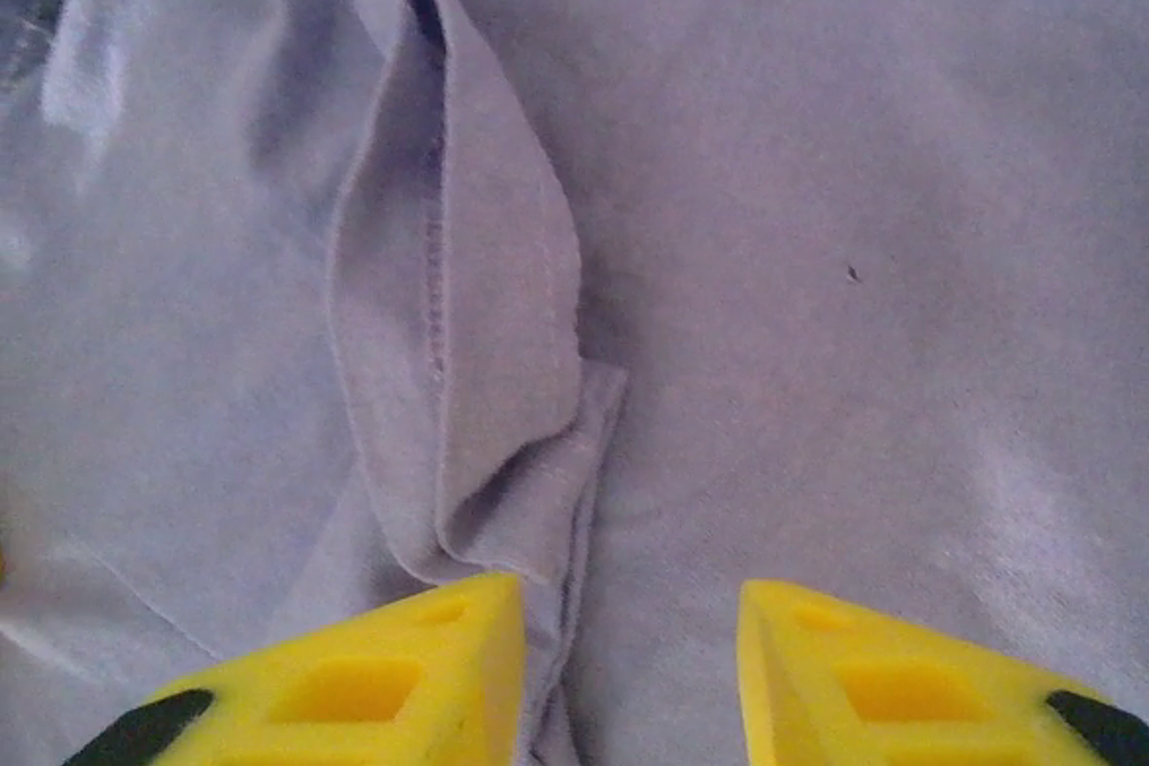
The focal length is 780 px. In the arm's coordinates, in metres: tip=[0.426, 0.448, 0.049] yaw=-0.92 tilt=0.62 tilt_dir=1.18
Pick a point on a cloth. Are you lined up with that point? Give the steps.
Cloth: pixel (890, 122)
Spot straight below the gripper: (695, 565)
Error right in the picture ~ 0.032 m
Error up in the picture ~ 0.066 m
Picture right, in the arm's axes = (cos(yaw), sin(yaw)) = (cos(-0.92), sin(-0.92)) = (0.606, -0.796)
Picture up, in the arm's axes = (-sin(yaw), cos(yaw)) = (0.796, 0.606)
Move = error right * picture right + error up * picture up = 0.032 * (0.606, -0.796) + 0.066 * (0.796, 0.606) = (0.072, 0.015) m
Goal = tip + move = (0.426, 0.448) + (0.072, 0.015) = (0.498, 0.463) m
Distance to move = sqrt(0.072**2 + 0.015**2) = 0.074 m
Lined up (within 0.02 m)? 0.074 >= 0.02, so no
